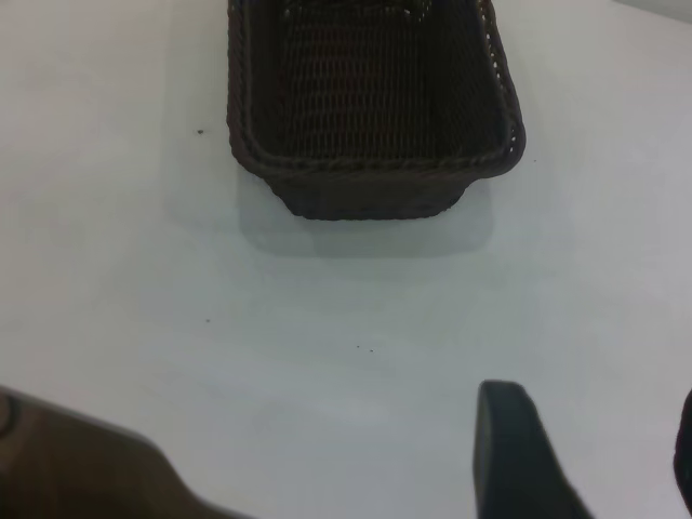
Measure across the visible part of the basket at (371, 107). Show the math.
Physical span ~ 19.2 cm
Edges: (228, 109), (519, 109)
Span in pixels = 519 - 228 = 291 px
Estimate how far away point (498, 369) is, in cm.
45.9
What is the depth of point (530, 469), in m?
0.093
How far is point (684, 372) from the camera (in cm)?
47.3
